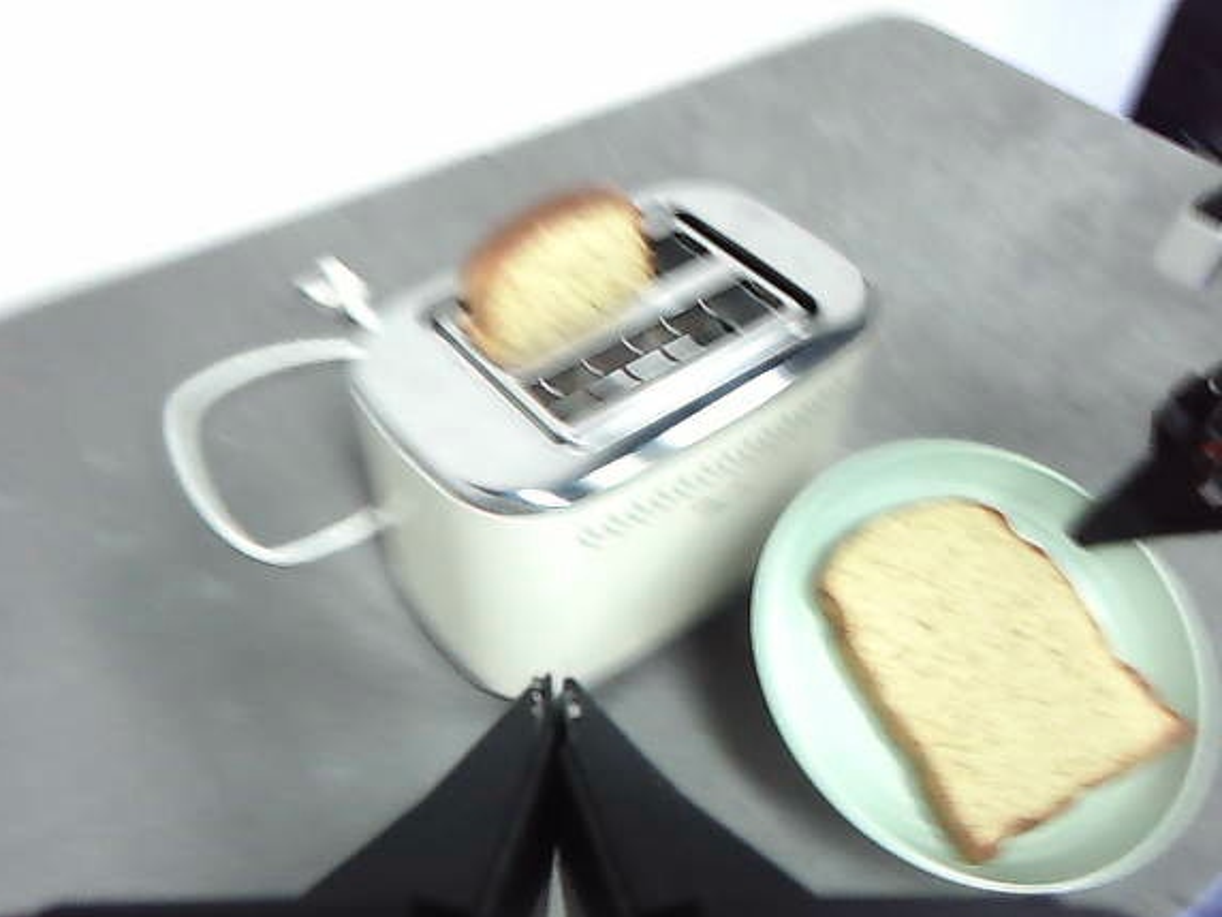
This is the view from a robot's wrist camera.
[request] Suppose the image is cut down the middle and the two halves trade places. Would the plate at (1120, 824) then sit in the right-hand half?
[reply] no
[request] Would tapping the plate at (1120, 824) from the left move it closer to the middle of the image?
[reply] no
